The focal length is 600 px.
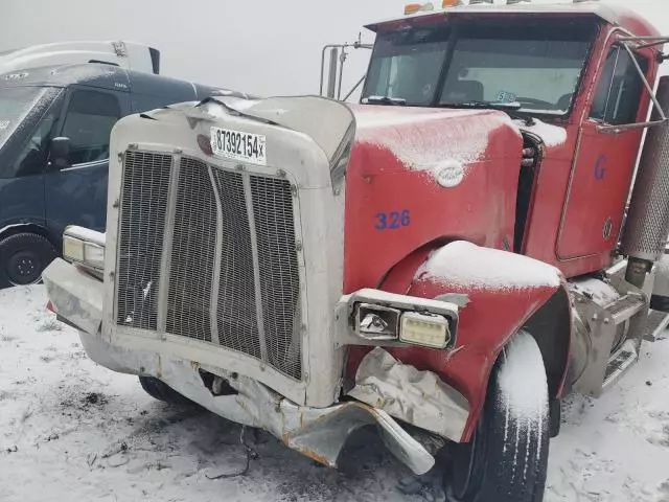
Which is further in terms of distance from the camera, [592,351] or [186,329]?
[592,351]

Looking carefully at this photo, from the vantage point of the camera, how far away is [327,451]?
245 cm

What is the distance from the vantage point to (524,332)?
292 centimetres

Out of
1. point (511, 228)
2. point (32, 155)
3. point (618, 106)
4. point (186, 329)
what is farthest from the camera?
point (32, 155)

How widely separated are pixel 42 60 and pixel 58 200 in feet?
8.01

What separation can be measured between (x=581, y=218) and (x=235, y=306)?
263 cm

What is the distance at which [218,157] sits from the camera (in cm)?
248

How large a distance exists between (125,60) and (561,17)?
24.3 ft

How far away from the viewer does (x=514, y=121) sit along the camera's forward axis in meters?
3.66

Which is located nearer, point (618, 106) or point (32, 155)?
point (618, 106)

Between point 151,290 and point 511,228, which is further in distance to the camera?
point 511,228

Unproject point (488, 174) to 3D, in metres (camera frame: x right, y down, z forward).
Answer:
(0.80, -0.40, 3.10)

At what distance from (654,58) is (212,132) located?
3.61m

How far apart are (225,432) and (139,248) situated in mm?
1348

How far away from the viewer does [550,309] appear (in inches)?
120

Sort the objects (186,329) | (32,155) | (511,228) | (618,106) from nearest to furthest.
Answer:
(186,329)
(511,228)
(618,106)
(32,155)

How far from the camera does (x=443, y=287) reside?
2564mm

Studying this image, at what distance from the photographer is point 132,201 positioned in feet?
9.14

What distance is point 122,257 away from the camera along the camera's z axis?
288 cm

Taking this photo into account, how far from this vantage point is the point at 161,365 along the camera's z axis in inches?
115

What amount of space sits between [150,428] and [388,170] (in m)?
2.18

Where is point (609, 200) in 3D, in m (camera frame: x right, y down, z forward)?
(2.03, -0.37, 4.40)

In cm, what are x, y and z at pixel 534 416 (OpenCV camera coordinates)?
(89, 74, 267)
